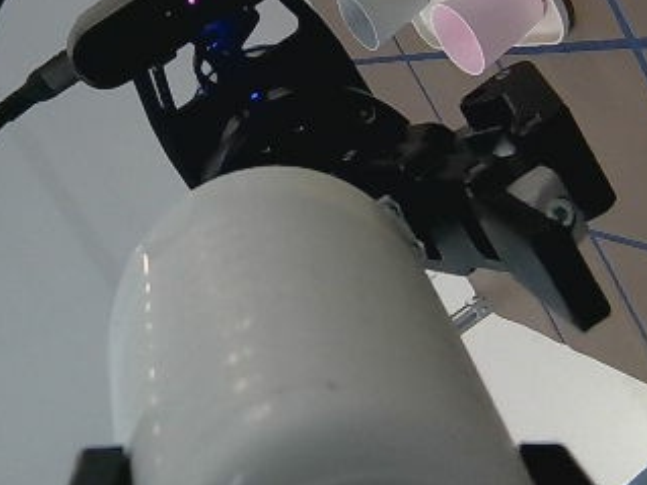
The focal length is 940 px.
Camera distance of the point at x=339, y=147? about 29.1 centimeters
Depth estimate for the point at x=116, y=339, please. about 17.9 centimeters
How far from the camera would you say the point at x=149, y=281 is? about 17.6 centimeters
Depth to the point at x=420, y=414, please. about 12.6 centimeters
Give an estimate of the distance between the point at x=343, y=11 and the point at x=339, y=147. about 83.3 centimeters
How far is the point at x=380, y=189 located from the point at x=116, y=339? about 10.6 centimeters
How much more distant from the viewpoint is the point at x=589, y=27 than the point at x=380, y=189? about 57.7 centimeters
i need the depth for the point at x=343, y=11 about 108.9 centimeters
